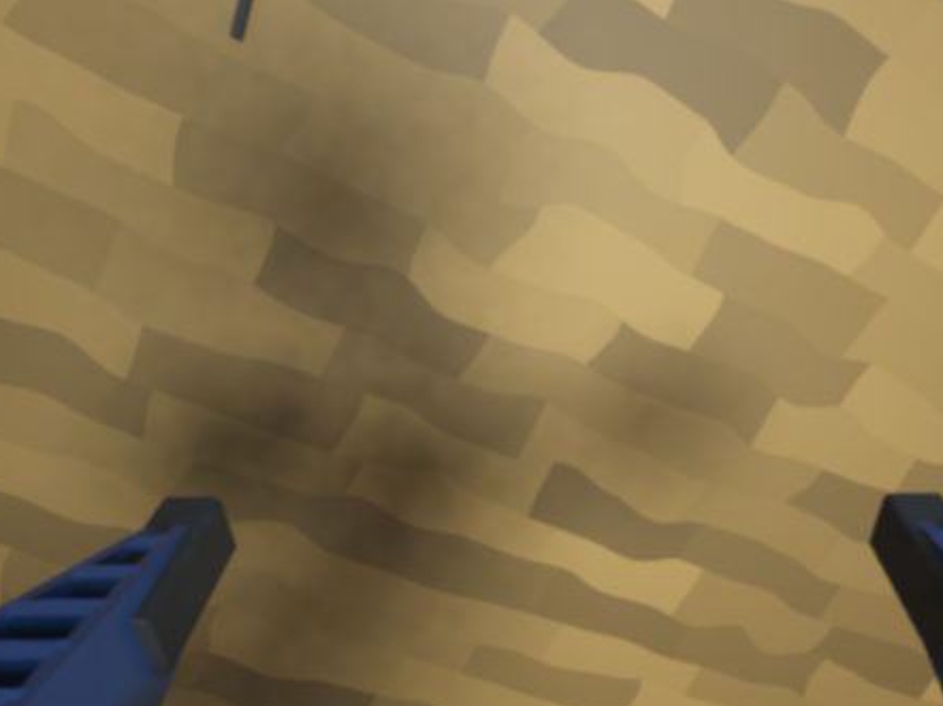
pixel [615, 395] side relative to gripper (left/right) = right
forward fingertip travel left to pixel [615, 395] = 0.107 m
